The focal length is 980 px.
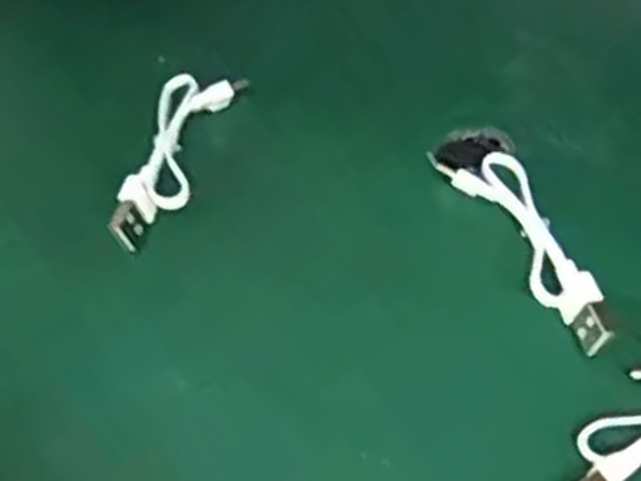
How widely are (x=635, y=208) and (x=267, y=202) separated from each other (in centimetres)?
12.3

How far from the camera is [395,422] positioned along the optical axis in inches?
11.79

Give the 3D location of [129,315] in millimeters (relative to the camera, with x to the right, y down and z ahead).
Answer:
(-62, 25, 319)

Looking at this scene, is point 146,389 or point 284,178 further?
point 284,178

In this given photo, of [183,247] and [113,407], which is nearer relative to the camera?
[113,407]

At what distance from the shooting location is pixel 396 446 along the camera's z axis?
29.5cm

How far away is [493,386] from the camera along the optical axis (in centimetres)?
30.1

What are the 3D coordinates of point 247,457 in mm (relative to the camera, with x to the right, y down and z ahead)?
(-22, 65, 295)

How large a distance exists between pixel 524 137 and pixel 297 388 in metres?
0.116

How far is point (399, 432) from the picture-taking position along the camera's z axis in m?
0.298

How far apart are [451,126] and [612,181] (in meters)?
0.057

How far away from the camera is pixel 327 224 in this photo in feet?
1.104

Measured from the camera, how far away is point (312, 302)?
0.323 meters

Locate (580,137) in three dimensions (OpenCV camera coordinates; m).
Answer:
(0.090, -0.036, 0.344)

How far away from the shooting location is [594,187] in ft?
1.091

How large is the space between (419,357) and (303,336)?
38 millimetres

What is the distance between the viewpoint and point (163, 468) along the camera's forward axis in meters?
0.291

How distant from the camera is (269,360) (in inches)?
12.32

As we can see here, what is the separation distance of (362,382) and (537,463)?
2.26 inches

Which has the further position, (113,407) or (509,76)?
(509,76)

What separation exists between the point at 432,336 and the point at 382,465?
0.045 m
